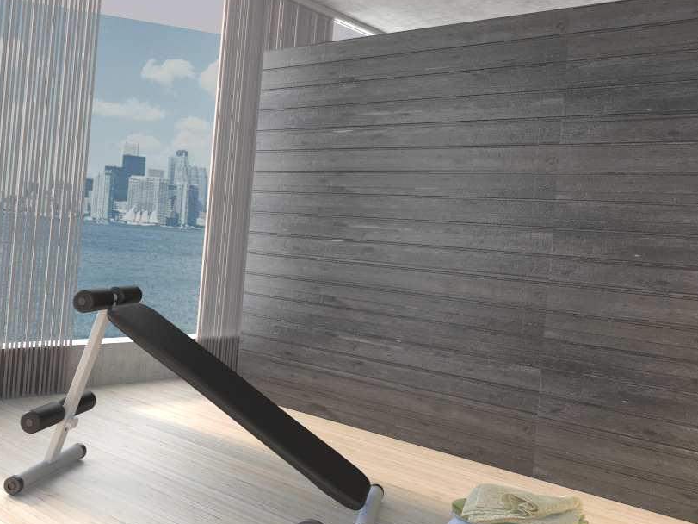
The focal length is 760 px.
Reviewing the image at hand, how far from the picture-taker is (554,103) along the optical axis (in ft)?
11.5

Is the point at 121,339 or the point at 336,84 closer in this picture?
the point at 336,84

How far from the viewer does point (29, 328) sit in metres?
4.15

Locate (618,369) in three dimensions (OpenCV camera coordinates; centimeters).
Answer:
(114, 45, 330)

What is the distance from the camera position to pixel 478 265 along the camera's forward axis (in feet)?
12.2

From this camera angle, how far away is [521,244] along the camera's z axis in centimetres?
359

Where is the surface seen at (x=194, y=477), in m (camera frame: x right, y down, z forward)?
(-0.63, 0.87, 3.09)

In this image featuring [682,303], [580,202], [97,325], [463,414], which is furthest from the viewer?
[463,414]

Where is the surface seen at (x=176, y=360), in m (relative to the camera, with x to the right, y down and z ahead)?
(-0.61, 0.35, 2.69)

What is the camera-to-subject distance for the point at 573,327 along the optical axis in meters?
3.42

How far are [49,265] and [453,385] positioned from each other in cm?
230

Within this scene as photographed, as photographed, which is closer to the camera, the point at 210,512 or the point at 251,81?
the point at 210,512

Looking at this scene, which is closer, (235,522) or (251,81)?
(235,522)

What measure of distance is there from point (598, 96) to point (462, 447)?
5.77 ft

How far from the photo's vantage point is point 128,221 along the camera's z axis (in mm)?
32568

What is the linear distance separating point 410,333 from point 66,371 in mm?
2038

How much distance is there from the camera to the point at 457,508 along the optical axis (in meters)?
2.65

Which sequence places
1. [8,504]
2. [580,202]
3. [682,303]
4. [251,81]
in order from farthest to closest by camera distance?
[251,81] > [580,202] > [682,303] > [8,504]

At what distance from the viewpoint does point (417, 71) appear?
3986 mm

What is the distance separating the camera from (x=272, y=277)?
15.1 feet

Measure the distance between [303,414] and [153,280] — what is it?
2991cm

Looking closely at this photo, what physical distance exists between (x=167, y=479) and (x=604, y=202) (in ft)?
7.13

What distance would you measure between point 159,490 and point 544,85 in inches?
95.3
